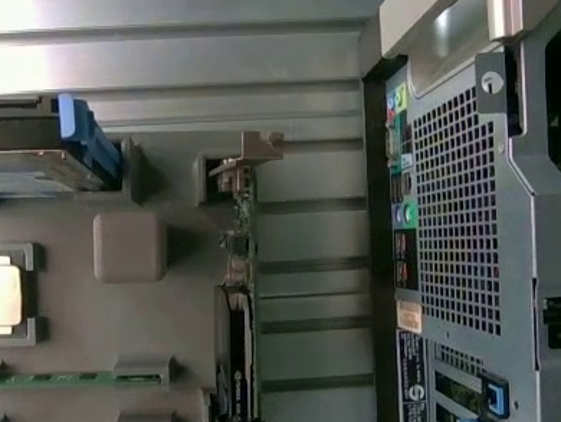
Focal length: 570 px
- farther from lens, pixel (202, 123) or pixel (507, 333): Pixel (202, 123).
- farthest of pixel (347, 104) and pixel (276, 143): Pixel (347, 104).
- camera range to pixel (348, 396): 38 centimeters.
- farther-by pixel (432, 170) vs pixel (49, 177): 4 centimeters.
